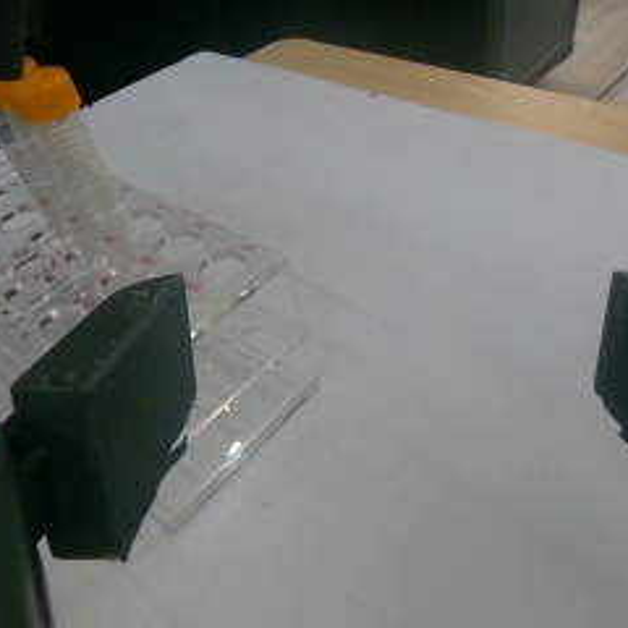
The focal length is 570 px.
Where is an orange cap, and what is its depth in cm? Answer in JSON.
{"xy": [45, 98], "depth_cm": 18.6}
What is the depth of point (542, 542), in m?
0.185
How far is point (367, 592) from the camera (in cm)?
17.9
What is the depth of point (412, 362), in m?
0.243
